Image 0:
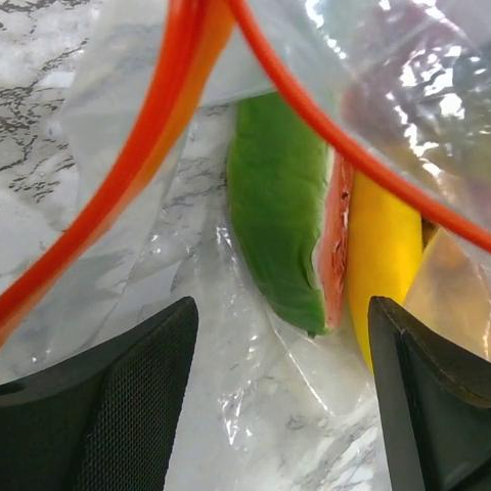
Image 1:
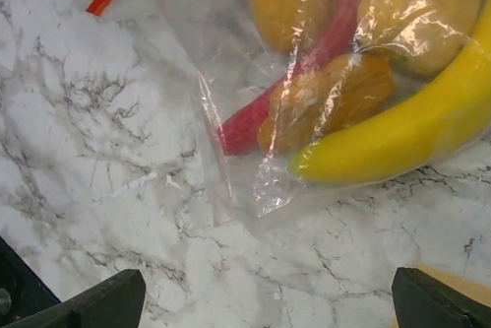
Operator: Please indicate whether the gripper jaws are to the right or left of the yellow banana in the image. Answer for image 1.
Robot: left
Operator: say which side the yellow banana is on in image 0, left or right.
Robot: right
